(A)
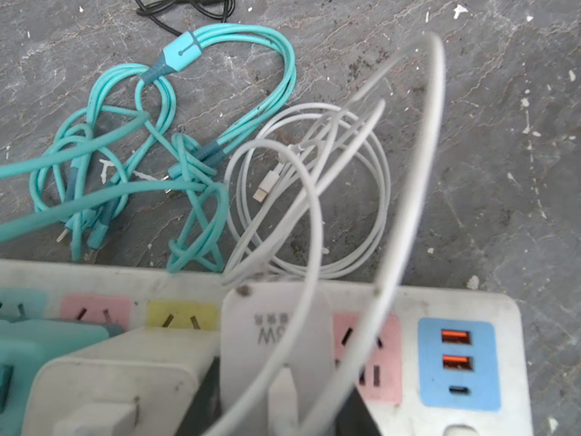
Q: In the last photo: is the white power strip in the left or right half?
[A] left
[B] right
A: B
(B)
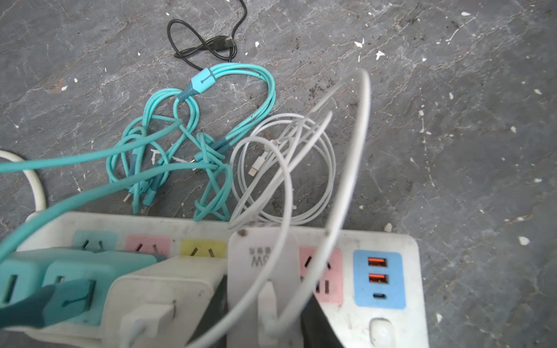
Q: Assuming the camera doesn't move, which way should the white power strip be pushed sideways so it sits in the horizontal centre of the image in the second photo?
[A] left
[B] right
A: A
